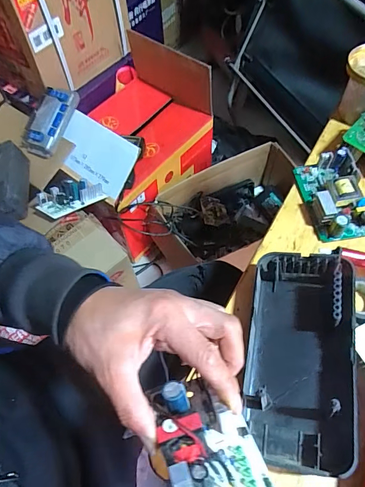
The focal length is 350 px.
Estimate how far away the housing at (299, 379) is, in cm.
35.0
